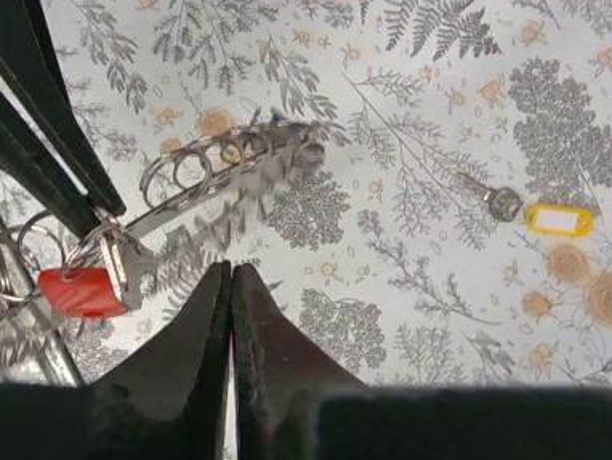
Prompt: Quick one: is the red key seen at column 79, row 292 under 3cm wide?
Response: Yep

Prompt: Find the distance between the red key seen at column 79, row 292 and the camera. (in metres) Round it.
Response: 0.16m

